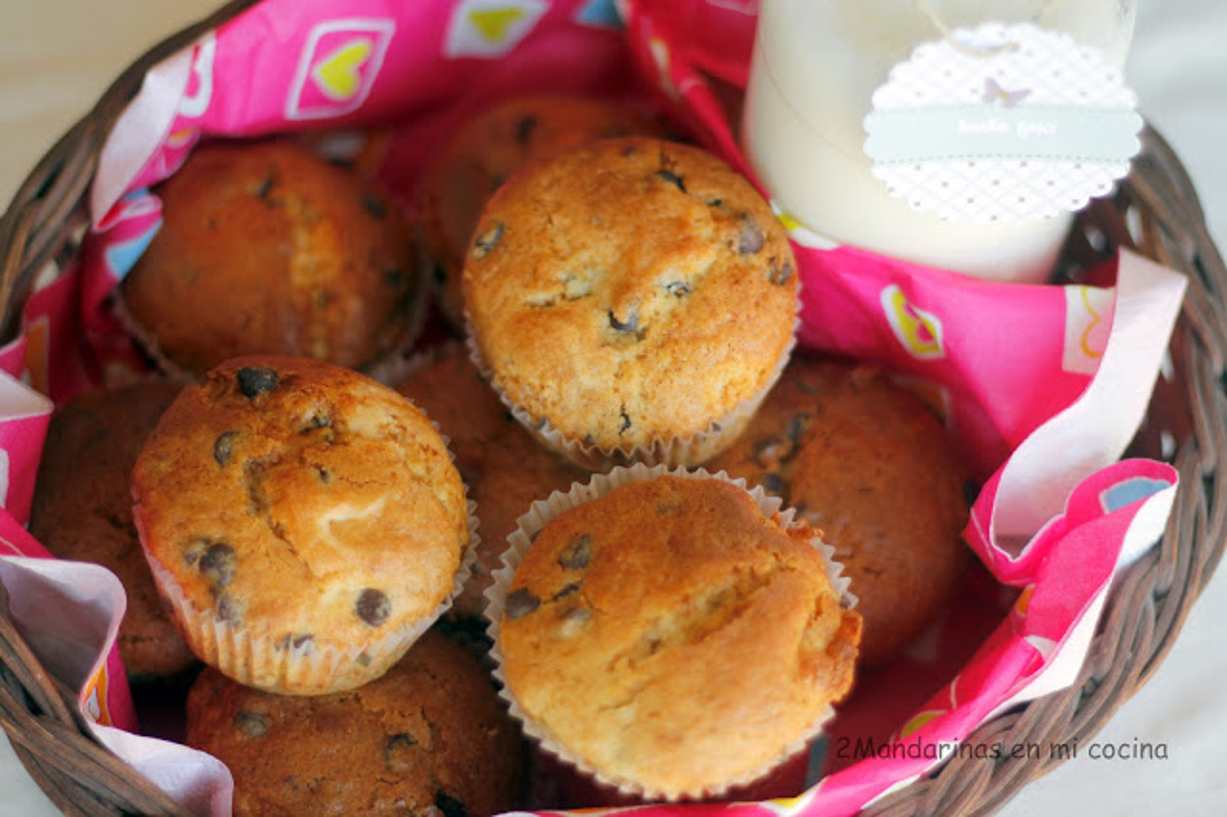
From the viewpoint of this photo, the white paper muffin liner at 593,493 is 37.0 cm away.
Relative to the camera, the muffin at 671,631 sits at a depth of 32.9 cm.
Of the round label tag at 1003,125 and the point at 687,45, the one sitting further away is the point at 687,45.
The estimated depth of the point at 1038,25 from the camera is 35.6 cm.
